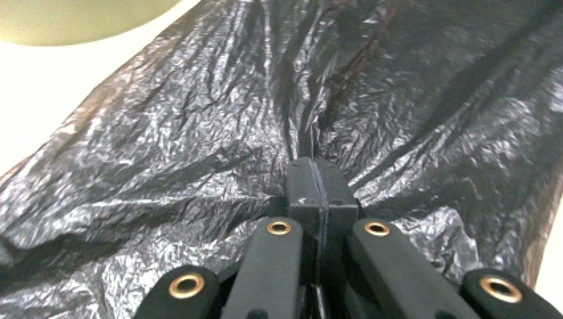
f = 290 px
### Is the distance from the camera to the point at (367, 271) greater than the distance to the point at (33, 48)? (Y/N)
N.

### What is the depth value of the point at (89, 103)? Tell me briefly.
The depth of the point at (89, 103) is 12.7 cm.

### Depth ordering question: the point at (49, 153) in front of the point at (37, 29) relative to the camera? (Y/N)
Y.

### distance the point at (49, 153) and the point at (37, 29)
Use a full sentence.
Going straight from the point at (49, 153) to the point at (37, 29) covers 10.2 cm.

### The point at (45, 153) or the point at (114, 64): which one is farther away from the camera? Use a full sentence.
In this photo, of the point at (45, 153) and the point at (114, 64), the more distant one is the point at (114, 64).

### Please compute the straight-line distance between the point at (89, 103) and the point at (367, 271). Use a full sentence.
Going straight from the point at (89, 103) to the point at (367, 271) covers 13.1 cm.

